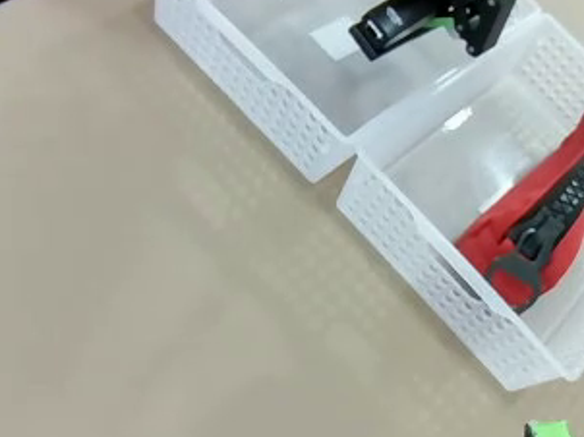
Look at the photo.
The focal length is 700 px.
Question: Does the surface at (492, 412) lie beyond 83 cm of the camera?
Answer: No.

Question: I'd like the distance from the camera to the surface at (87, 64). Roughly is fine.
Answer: 52 cm.

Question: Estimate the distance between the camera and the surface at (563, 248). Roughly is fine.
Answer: 48 cm.

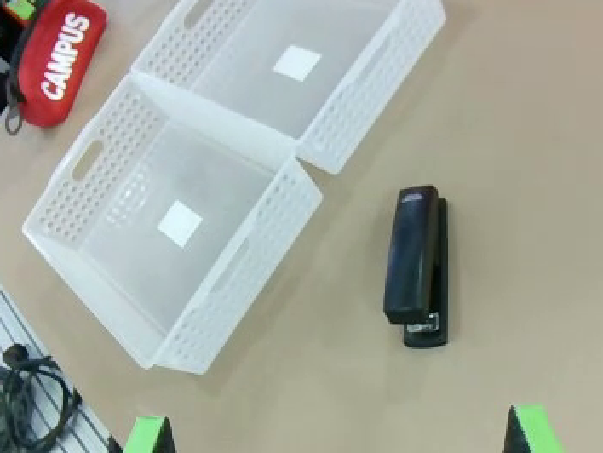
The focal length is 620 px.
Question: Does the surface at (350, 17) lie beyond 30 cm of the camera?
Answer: Yes.

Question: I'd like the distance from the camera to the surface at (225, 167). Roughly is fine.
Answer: 63 cm.

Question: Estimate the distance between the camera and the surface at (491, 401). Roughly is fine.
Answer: 40 cm.

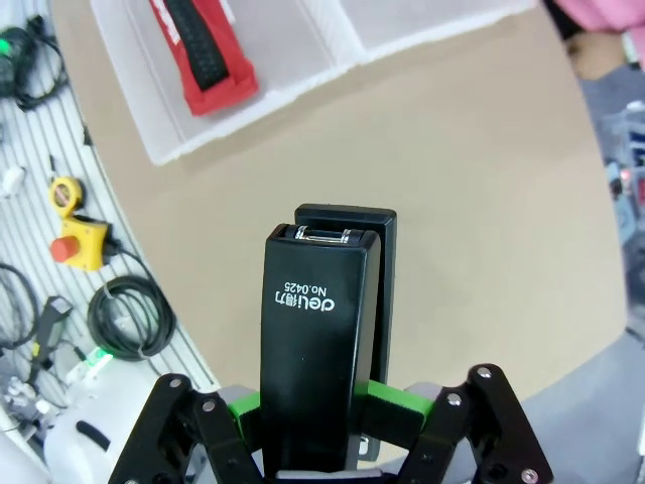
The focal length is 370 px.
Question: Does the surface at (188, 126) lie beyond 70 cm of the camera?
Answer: No.

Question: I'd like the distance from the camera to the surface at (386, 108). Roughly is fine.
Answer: 37 cm.

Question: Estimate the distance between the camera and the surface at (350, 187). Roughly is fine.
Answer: 39 cm.

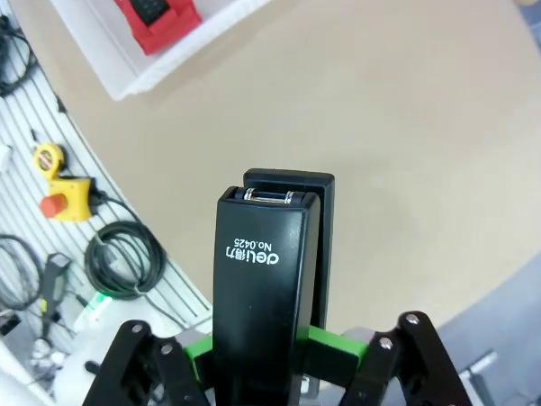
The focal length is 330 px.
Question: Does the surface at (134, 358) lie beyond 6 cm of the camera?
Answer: Yes.

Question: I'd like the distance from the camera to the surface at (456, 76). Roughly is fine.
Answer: 34 cm.

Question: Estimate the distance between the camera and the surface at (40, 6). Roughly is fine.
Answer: 33 cm.

